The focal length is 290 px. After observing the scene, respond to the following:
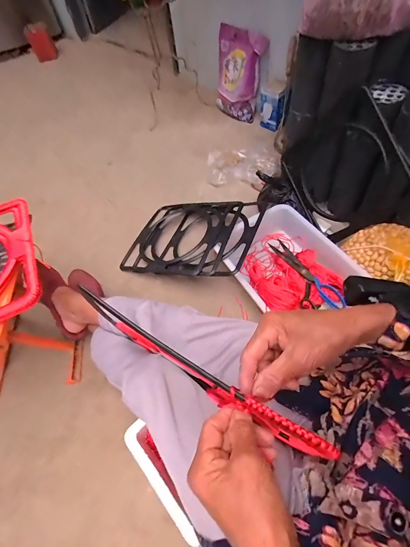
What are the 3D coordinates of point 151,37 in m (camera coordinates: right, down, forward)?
(-0.274, -1.213, 1.470)

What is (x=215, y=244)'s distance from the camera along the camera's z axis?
0.896 m

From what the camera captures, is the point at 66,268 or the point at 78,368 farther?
the point at 66,268

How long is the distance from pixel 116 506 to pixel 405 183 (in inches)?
41.37

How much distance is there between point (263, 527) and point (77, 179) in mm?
1402

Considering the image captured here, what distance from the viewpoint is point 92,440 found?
2.312 ft

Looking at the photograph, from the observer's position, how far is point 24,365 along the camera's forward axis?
79.0 centimetres

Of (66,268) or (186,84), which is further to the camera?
(186,84)

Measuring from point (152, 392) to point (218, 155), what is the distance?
1072mm

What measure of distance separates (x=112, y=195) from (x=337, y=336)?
121.0 cm

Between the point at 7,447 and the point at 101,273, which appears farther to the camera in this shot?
the point at 101,273

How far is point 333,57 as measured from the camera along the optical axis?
28.42 inches

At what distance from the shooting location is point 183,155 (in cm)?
124.6

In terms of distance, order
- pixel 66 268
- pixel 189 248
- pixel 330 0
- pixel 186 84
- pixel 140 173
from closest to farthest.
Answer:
pixel 330 0
pixel 189 248
pixel 66 268
pixel 140 173
pixel 186 84

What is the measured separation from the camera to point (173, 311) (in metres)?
0.507

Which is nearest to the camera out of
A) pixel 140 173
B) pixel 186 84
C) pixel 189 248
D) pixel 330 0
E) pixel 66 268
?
pixel 330 0

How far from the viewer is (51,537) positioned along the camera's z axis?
22.99 inches

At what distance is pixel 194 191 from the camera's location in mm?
1257

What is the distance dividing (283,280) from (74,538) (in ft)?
2.540

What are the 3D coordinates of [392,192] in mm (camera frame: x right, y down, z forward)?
(527, -226, 801)

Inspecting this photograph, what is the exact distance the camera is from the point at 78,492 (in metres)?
0.636

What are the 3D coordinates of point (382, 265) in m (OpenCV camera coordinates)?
(0.482, -0.021, 0.777)

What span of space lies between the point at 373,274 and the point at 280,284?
9.87 inches
